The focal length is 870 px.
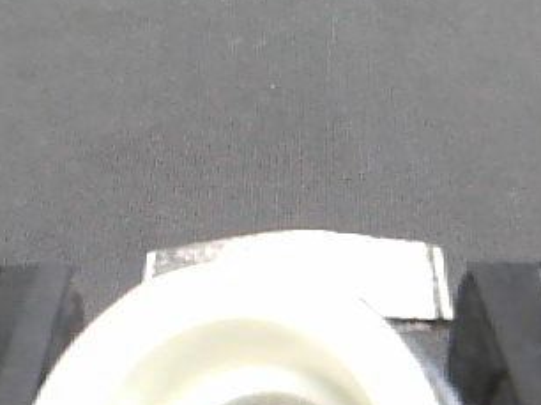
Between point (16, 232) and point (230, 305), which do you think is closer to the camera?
point (230, 305)

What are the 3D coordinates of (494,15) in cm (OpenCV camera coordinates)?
(15.3, -12.8, 58.5)

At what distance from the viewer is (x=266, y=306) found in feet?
0.348

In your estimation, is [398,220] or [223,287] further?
[398,220]

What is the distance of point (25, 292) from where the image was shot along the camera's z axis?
10.6 cm

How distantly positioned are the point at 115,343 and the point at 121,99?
0.427 metres

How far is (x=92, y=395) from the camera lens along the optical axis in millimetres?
94

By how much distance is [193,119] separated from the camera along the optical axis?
20.03 inches

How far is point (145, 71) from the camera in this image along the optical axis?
0.535 m

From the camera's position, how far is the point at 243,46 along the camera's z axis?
571mm

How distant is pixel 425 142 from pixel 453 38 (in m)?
0.083

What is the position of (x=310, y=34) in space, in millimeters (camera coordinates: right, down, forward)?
(27, -114, 585)

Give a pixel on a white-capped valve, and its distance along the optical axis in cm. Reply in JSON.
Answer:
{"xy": [234, 391], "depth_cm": 10.9}

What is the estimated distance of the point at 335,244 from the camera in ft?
0.550

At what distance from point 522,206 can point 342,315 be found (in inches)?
17.03

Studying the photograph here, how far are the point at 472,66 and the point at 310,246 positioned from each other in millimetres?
421

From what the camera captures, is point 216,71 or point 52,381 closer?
point 52,381

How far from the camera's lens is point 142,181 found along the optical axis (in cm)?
52.2
